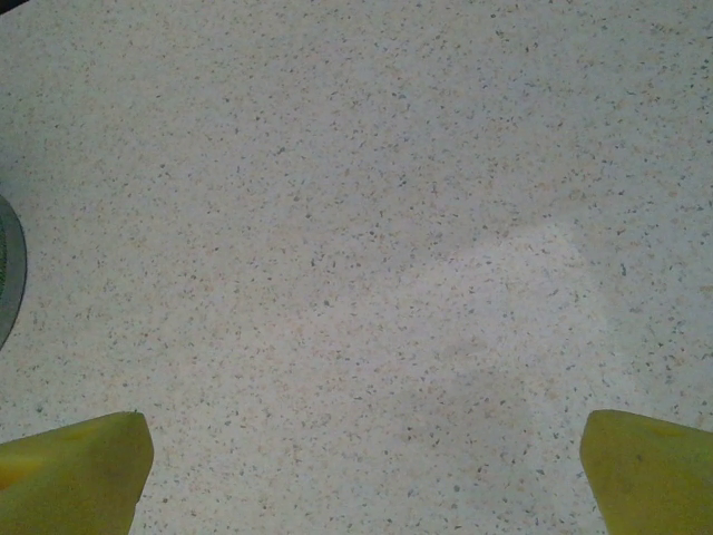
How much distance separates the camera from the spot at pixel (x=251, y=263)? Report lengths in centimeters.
It's 32.9 centimeters away.
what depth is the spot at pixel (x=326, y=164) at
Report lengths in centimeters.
Roughly 33.1 centimeters.
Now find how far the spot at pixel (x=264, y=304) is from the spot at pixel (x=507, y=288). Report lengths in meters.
Best guess: 0.169 meters.
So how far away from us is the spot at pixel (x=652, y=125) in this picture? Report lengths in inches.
Somewhere near 11.0 inches.
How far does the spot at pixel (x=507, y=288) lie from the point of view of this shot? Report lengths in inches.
11.0 inches.
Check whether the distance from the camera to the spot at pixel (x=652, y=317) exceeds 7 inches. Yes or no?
yes
